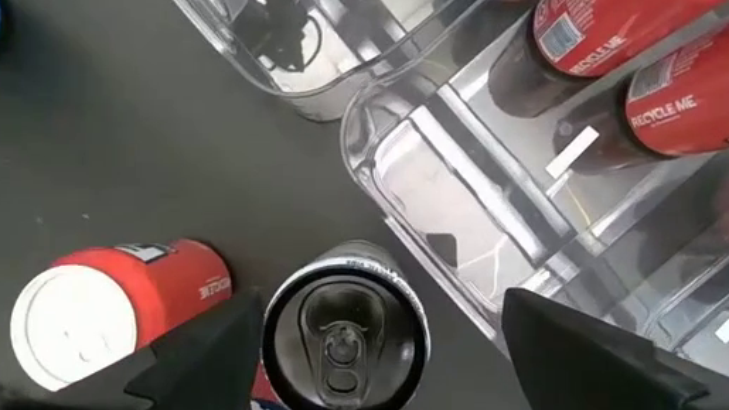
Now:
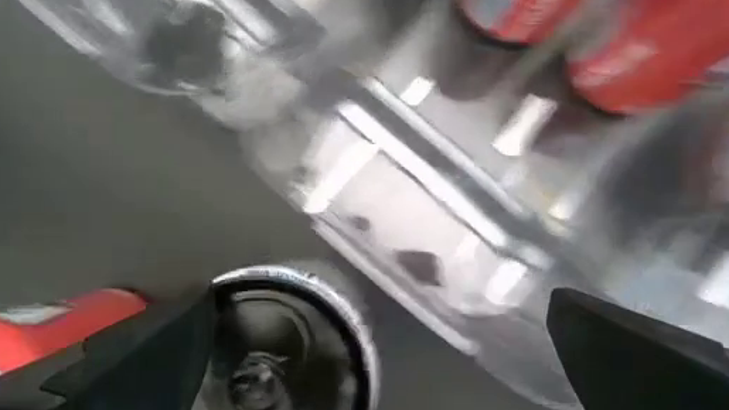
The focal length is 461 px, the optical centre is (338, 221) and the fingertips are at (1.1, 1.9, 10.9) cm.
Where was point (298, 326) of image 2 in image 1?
[378, 304]
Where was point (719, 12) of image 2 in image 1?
out of view
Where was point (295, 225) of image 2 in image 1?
[363, 213]
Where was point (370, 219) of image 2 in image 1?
[422, 215]
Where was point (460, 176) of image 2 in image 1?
[509, 185]
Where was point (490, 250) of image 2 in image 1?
[525, 259]
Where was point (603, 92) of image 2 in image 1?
[653, 133]
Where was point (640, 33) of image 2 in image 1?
[692, 89]
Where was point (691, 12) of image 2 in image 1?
out of view
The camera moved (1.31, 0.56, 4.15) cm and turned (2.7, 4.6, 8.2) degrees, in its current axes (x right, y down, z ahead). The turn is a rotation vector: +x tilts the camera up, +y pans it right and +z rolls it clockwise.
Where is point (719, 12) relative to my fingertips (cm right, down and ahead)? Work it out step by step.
In image 1: out of view, so can't triangulate
Depth by eye ≈ 16.7 cm
Right of the camera ≈ 14.0 cm
Down from the camera ≈ -7.7 cm
Offset = (right, down, depth) - fingertips = (14.0, -7.7, 16.7) - (1.1, 1.9, 10.9) = (12.9, -9.6, 5.8) cm
Would closing now pinch that exact spot? no
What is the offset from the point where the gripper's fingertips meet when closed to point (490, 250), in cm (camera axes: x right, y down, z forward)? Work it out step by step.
In image 1: (525, 259)
Lens distortion: small
Corrected for the turn = (525, 259) rotated by (-2.7, -4.6, -8.2) degrees = (489, 256)
Disparity in y = 256 - 250 = 6 px, too small to triangulate
Depth by eye ≈ 26.8 cm
Right of the camera = (x - centre x) · depth / focal length = (490 - 338) · 26.8 / 461 = 8.8 cm
Down from the camera = (y - centre y) · depth / focal length = (250 - 221) · 26.8 / 461 = 1.7 cm
Offset = (right, down, depth) - fingertips = (8.8, 1.7, 26.8) - (1.1, 1.9, 10.9) = (7.7, -0.2, 15.9) cm
Would closing now pinch that exact spot? no
